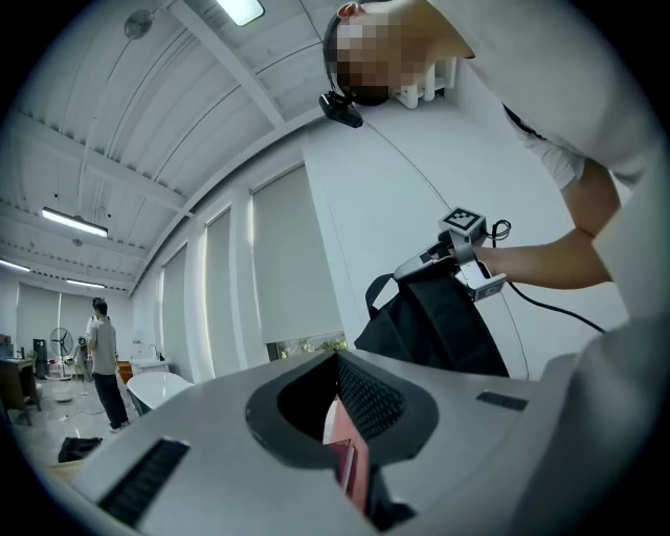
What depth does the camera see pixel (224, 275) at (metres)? I'd say 1.582 metres.
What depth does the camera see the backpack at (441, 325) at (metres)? I'd say 0.190 metres.
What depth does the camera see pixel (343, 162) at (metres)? I'd say 1.087 metres.
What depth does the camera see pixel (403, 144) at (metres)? I'd say 0.955 metres.
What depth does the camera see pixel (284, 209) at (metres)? I'd say 1.425 metres.
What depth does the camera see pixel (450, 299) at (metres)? I'd say 0.202 metres.
